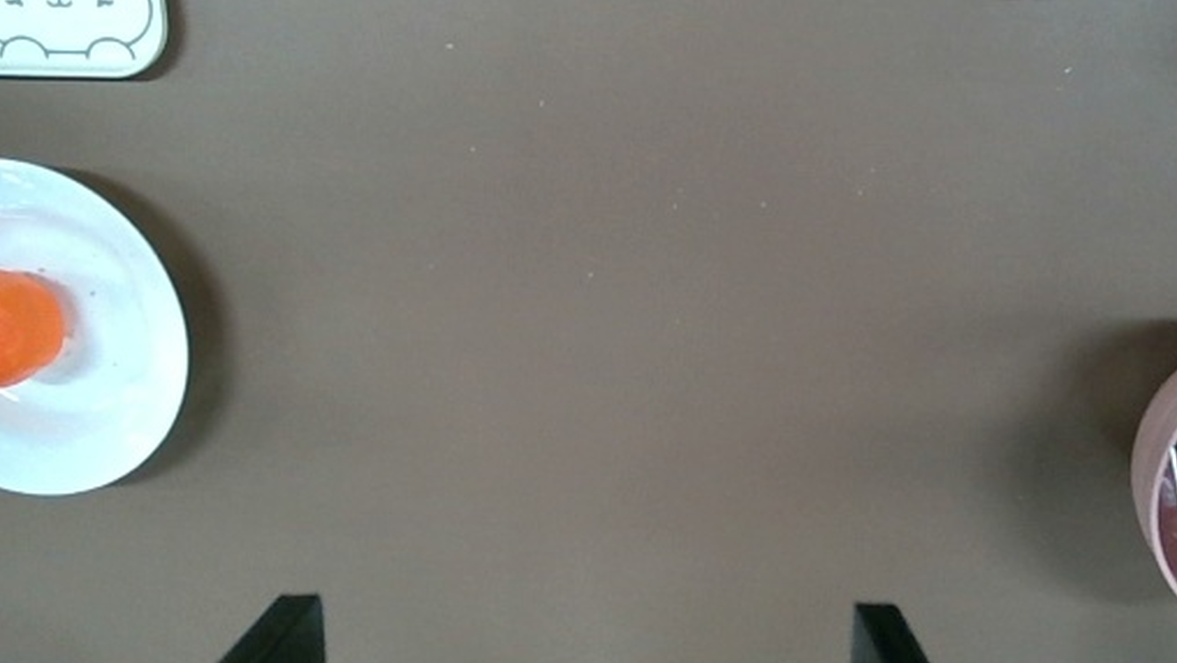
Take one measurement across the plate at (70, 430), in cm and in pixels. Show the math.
True size ≈ 21.9 cm
Opposite edges: (47, 170), (47, 494)
Apparent size = 494 - 170 = 324 px
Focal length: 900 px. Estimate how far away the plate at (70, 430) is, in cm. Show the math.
Distance = focal length · true size / apparent size = 900 · 21.9 / 324 = 60.8 cm
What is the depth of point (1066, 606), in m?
0.613
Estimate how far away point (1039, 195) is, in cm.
54.9
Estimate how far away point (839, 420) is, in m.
0.590
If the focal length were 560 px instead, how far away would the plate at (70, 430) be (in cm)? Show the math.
Distance = focal length · true size / apparent size = 560 · 21.9 / 324 = 37.9 cm
